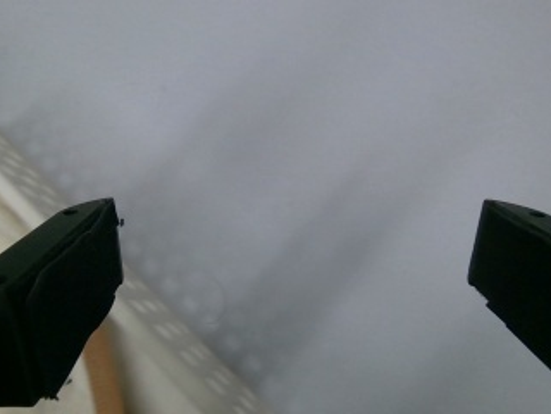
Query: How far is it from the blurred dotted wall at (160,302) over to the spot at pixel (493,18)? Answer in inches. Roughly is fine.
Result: I'd say 9 inches.
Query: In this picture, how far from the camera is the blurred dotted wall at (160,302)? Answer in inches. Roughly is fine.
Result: Approximately 7 inches.
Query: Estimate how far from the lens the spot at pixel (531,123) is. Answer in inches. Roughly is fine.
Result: About 8 inches from the camera.
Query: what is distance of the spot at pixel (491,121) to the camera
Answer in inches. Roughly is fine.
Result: Maybe 8 inches.
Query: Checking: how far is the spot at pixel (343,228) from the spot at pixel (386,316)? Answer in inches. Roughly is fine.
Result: Around 2 inches.
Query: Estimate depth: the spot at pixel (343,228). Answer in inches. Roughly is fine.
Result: I'd say 8 inches.
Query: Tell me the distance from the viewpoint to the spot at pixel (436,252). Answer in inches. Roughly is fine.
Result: About 7 inches.
